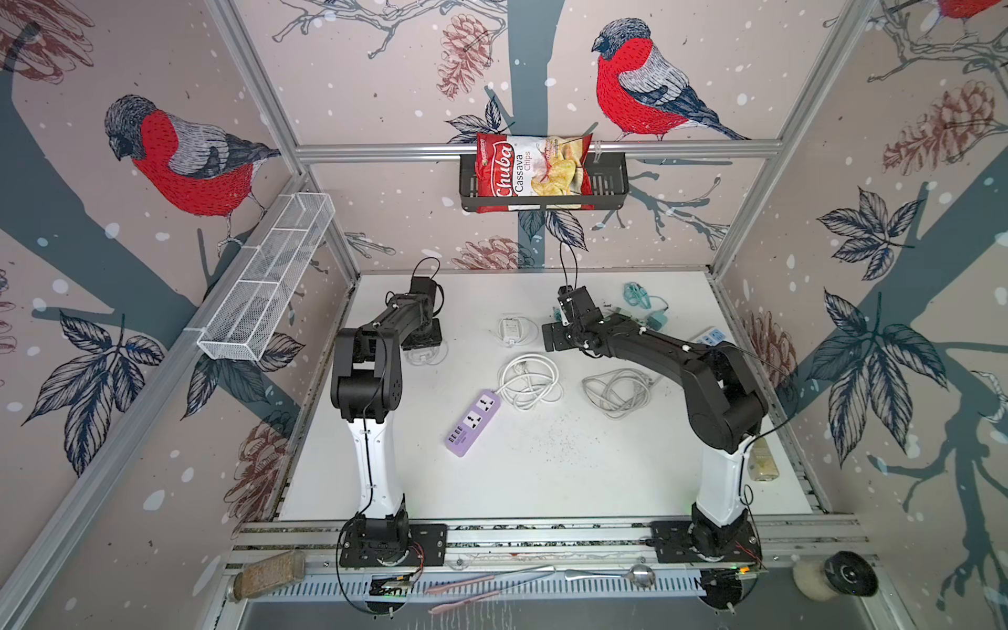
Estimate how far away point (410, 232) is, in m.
1.18
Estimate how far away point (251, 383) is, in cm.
81.8
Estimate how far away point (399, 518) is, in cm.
66.5
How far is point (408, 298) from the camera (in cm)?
78.7
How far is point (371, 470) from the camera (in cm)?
61.3
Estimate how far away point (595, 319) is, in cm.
77.9
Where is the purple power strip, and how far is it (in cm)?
(472, 424), 87.9 cm
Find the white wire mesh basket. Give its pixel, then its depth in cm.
(248, 316), 73.0 cm
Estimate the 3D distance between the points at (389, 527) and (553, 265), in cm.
88.9
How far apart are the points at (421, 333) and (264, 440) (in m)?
0.41
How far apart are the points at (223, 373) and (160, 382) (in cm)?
17.2
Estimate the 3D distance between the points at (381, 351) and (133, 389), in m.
0.37
